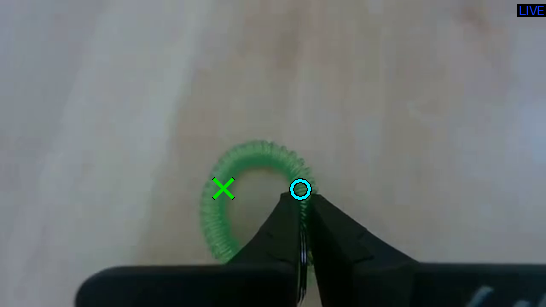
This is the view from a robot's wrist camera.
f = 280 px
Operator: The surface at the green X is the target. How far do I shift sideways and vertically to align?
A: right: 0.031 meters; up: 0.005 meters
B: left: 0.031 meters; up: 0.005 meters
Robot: B
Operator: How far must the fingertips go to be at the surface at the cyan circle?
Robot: 0.006 meters
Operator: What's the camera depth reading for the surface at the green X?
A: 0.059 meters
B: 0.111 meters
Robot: B
